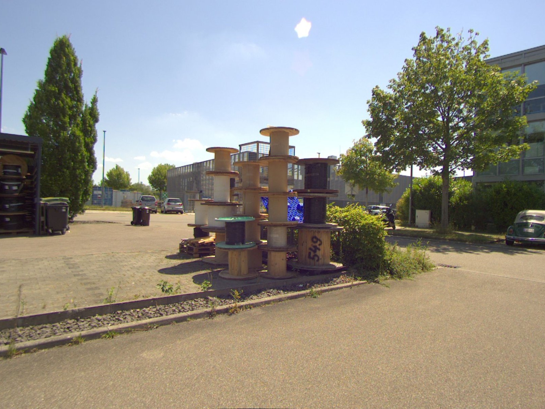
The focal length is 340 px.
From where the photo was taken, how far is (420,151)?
16.5 meters

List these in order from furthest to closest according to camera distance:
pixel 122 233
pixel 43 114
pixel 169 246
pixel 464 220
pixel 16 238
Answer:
pixel 464 220
pixel 43 114
pixel 122 233
pixel 16 238
pixel 169 246

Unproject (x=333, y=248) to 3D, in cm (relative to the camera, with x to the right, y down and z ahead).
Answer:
(147, 103, 823)

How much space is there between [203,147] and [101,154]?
30.1 meters

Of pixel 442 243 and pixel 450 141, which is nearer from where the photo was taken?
pixel 442 243

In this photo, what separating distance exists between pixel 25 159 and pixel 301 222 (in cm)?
1522

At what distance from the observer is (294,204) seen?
8459mm

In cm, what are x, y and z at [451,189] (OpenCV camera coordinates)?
(1157, -94, 2239)

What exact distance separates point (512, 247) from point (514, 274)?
5.99m

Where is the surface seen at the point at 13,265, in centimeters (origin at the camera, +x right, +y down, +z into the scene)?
(-521, 118, 646)

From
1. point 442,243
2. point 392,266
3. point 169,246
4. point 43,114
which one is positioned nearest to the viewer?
point 392,266

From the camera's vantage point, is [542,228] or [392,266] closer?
[392,266]

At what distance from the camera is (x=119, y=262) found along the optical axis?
282 inches

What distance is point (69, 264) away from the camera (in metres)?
6.82

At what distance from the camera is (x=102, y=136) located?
1304 inches

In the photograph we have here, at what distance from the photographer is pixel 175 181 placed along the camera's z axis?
2860 inches

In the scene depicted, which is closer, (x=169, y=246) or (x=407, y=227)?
(x=169, y=246)

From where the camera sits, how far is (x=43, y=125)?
15.9 m

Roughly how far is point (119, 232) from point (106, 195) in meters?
33.1

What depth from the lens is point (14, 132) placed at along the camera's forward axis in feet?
38.3

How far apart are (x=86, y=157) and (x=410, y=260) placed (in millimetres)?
16565

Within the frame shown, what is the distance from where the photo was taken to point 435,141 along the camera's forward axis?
18.0 meters

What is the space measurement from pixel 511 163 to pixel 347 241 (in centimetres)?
2043
